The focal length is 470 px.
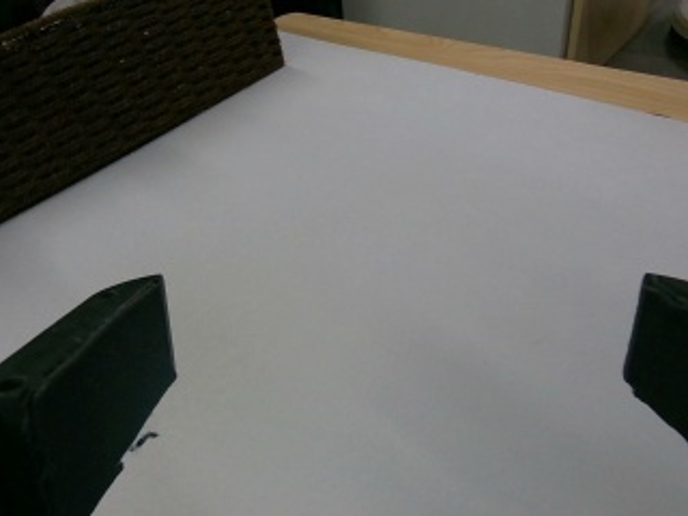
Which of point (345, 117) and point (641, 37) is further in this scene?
point (641, 37)

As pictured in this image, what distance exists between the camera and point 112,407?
73mm

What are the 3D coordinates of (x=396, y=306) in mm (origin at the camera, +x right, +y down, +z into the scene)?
(30, 27, 259)

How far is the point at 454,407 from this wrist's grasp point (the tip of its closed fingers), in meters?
0.124

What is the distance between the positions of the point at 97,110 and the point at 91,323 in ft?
1.299

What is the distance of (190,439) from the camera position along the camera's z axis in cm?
22.6

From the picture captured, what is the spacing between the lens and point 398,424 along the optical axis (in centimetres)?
21.2

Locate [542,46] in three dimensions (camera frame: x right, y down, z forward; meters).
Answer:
(0.605, -0.643, 1.399)

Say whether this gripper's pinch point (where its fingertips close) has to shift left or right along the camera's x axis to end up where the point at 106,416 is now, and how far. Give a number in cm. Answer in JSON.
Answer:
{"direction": "left", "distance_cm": 4.7}

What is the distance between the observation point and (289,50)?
1.795ft

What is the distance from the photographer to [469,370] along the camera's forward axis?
0.224m

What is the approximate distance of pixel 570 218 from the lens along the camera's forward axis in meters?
0.281

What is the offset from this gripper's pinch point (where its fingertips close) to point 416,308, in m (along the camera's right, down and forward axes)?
(0.028, 0.019, 0.143)

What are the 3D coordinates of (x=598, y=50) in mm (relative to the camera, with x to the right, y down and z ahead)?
(815, -662, 1465)

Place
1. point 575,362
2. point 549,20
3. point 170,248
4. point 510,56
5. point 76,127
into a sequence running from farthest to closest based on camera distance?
1. point 549,20
2. point 510,56
3. point 76,127
4. point 170,248
5. point 575,362

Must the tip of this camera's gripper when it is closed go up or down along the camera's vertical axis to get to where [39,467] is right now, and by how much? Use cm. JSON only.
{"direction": "down", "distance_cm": 1.8}

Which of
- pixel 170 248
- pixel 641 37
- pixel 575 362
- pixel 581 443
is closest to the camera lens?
pixel 581 443

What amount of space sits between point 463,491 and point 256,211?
230 millimetres

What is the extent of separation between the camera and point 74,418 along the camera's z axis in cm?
6.4

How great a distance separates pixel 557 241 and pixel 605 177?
7.0cm

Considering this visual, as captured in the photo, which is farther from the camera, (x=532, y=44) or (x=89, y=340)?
(x=532, y=44)

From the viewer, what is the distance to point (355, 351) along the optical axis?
9.58 inches

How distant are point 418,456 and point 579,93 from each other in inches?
14.07

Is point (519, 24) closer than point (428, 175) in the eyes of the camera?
No

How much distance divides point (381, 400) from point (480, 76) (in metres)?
0.325

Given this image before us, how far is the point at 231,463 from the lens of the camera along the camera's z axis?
0.703 feet

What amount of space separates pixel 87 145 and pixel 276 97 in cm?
17.7
